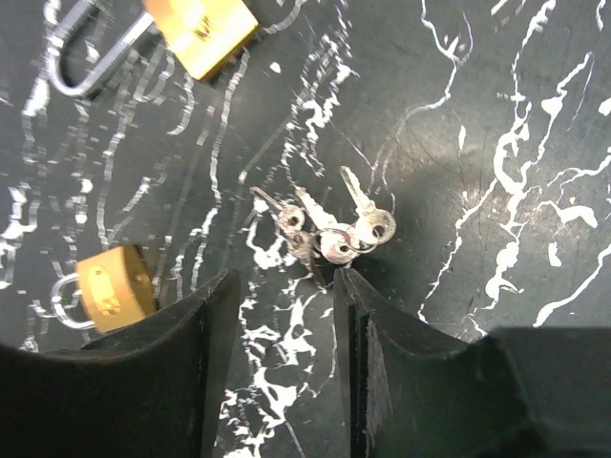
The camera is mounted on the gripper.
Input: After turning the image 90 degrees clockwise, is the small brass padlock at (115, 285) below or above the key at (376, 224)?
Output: above
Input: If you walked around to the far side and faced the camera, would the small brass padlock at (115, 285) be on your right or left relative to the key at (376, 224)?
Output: right
